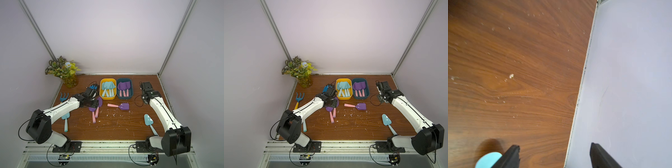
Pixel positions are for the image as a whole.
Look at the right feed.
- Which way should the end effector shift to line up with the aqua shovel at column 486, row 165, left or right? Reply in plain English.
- The aqua shovel at column 486, row 165 lies to the gripper's left.
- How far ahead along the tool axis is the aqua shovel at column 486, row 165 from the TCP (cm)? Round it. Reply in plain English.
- Depth-wise, along the approach, the aqua shovel at column 486, row 165 lies in front of the fingers by 6 cm.
